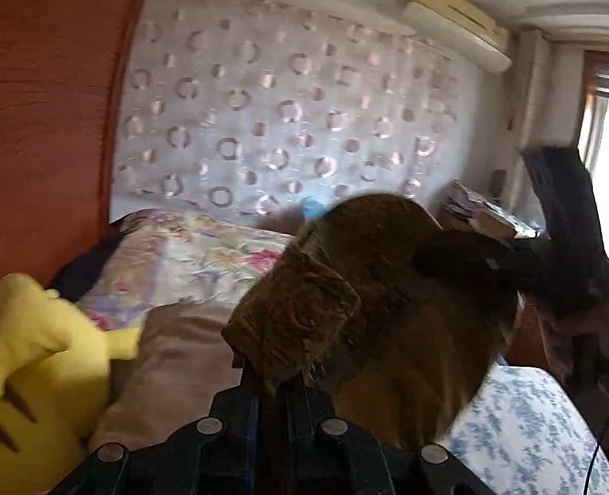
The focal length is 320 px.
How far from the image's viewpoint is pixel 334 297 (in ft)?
0.34

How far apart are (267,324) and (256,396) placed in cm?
2.5

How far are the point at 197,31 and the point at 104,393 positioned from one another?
1.97 metres

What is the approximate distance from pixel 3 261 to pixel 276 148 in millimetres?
1684

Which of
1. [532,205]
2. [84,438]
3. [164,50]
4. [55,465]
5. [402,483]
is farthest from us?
[532,205]

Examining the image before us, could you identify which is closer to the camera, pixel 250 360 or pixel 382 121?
pixel 250 360

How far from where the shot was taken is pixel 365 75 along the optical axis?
183.0 cm

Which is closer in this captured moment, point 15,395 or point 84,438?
point 15,395

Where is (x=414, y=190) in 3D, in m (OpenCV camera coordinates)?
(0.783, -0.418, 2.178)

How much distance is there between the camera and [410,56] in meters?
1.81

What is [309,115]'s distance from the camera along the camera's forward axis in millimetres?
1890

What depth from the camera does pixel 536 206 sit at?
1796 millimetres

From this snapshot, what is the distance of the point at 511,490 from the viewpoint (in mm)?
212

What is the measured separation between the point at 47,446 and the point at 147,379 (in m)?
0.21

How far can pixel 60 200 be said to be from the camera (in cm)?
65.0

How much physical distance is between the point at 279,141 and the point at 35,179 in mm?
1551

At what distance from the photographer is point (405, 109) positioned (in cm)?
194.8

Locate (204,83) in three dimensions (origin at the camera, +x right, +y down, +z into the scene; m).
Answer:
(-0.564, -1.006, 1.688)

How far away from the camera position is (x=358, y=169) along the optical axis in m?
2.08

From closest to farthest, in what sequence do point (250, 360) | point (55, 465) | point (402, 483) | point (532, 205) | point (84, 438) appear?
point (402, 483)
point (250, 360)
point (55, 465)
point (84, 438)
point (532, 205)

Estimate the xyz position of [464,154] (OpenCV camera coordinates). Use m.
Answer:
(1.206, -0.720, 2.142)

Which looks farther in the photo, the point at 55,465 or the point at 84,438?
the point at 84,438

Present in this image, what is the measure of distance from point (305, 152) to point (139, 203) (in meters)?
1.11
